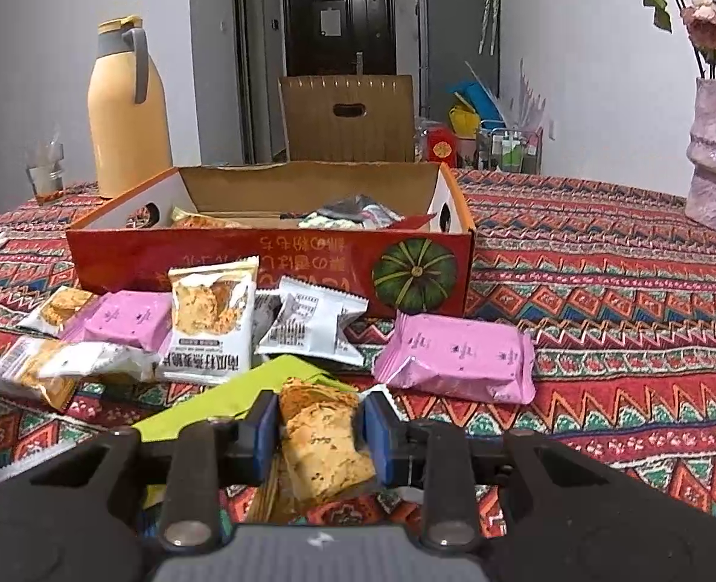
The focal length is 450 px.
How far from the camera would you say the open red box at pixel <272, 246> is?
I'd estimate 30.7 centimetres.
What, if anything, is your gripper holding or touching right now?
A snack packet with a picture of a cracker-like food on it is between my gripper's fingers.
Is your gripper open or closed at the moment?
Partly open, around a packet
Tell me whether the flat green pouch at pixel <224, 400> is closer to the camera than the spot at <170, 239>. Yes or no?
yes
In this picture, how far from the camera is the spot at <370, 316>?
32.9 centimetres or so.
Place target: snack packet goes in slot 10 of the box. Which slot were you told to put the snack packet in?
The snack packet goes in slot 10.
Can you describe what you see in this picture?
Several wrapped snack packets lie on a colourful patterned tablecloth in front of an open red box, with a yellow-orange jug behind it and a gripper in the foreground.
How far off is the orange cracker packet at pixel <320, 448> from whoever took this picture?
I'd say 11.9 centimetres.
